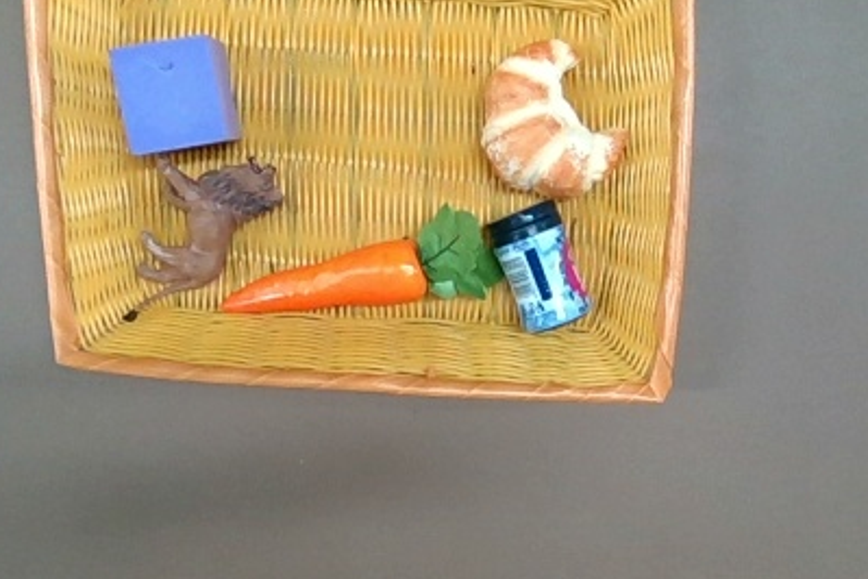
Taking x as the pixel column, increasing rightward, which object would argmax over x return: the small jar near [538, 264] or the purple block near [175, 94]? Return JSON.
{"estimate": "the small jar"}
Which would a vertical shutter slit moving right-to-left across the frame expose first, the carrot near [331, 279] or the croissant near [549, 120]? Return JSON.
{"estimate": "the croissant"}
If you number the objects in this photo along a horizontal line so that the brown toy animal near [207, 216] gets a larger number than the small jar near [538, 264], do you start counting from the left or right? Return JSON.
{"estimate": "right"}
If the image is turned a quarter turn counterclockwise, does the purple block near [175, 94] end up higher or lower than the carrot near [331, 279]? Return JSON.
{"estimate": "lower"}
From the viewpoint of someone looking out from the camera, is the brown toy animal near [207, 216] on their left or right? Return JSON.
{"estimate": "left"}
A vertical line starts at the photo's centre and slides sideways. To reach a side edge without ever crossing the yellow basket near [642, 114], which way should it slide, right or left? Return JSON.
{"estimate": "left"}
